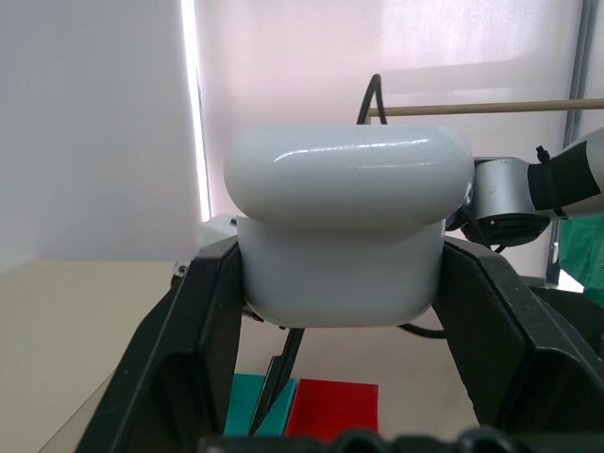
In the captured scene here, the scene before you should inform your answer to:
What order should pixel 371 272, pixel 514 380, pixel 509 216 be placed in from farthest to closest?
1. pixel 509 216
2. pixel 371 272
3. pixel 514 380

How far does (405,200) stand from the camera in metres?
0.07

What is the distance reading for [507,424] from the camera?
6.7 centimetres

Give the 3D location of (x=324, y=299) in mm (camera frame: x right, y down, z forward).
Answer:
(5, 17, 89)

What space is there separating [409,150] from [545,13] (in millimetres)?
1304

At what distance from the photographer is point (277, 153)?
73 millimetres

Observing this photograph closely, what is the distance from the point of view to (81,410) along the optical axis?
34.0cm

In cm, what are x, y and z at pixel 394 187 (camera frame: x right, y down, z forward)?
(1.8, -0.8, 7.2)

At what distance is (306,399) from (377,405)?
6.0 cm

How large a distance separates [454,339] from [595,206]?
0.28 metres

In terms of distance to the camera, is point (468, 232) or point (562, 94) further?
point (562, 94)

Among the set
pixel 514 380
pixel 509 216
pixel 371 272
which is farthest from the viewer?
pixel 509 216

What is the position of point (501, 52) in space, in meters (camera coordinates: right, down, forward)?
(0.584, -0.519, 1.066)

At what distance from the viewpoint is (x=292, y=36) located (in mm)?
1143

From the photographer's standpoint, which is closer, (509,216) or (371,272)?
(371,272)

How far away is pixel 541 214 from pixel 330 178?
30.1 cm

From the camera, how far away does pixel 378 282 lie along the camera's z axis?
0.09 m

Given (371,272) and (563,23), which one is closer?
(371,272)

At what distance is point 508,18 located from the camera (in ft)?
3.40

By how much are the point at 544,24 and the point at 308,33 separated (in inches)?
26.63

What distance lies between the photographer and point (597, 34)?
99.9 centimetres

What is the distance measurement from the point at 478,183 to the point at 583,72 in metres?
1.05

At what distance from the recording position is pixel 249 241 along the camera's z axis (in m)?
0.09
